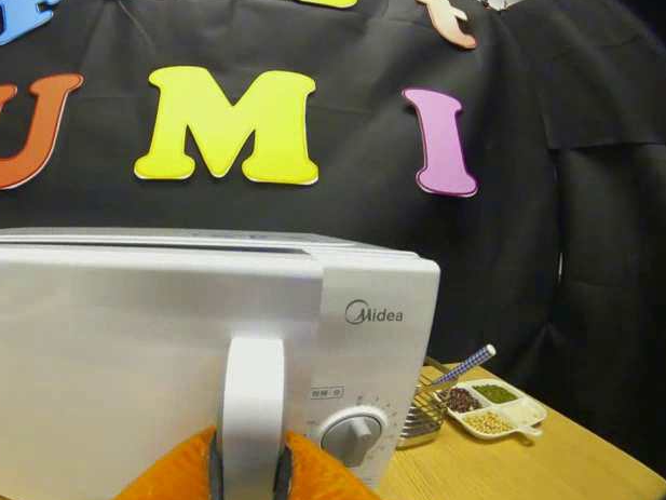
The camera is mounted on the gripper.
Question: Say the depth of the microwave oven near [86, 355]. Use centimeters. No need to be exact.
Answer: 11 centimeters

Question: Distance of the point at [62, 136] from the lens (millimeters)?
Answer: 466 millimeters

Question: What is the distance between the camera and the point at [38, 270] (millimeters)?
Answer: 106 millimeters

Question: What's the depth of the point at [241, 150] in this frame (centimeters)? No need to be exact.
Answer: 59 centimeters

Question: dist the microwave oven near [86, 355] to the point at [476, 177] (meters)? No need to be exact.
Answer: 0.80 meters

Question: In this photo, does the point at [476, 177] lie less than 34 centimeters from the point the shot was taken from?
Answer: no

